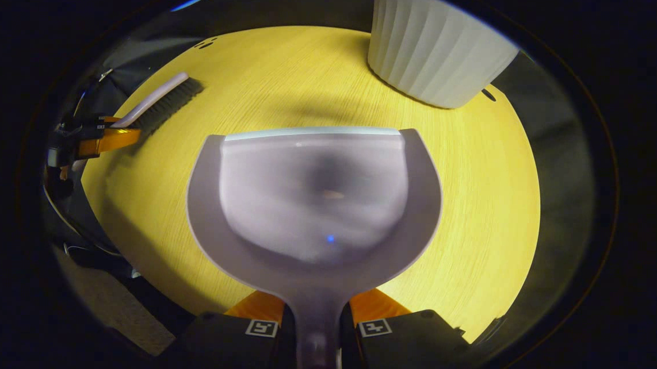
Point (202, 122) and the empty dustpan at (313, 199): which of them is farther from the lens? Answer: point (202, 122)
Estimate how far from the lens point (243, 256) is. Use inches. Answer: 5.0 in
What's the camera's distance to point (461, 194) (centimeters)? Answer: 20.5 cm
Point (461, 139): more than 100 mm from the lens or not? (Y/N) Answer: Y
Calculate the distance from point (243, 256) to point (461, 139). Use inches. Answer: 13.1 in
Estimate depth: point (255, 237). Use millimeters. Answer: 149 mm
